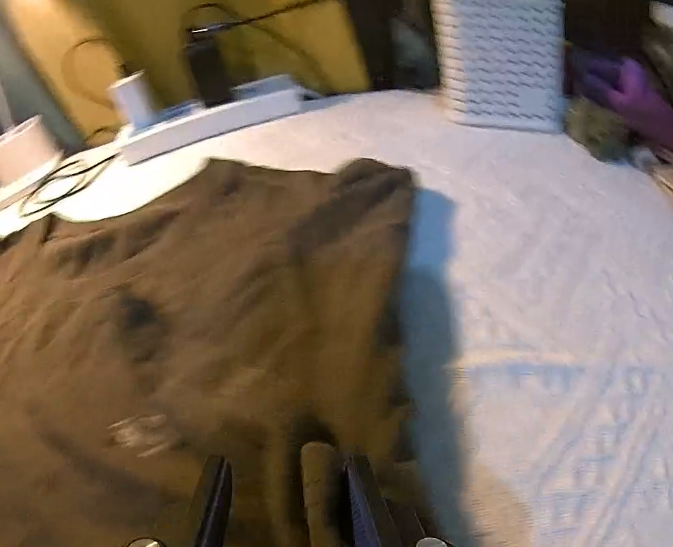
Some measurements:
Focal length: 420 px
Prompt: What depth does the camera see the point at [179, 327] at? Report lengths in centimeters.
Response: 19.3 centimeters

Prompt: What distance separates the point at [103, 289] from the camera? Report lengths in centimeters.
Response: 23.2 centimeters

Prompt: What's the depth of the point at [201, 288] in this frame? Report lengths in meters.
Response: 0.210 meters

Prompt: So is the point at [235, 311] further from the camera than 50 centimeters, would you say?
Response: no

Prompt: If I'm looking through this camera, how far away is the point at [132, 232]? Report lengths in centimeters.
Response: 26.1 centimeters

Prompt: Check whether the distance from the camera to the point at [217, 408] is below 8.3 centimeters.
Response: no

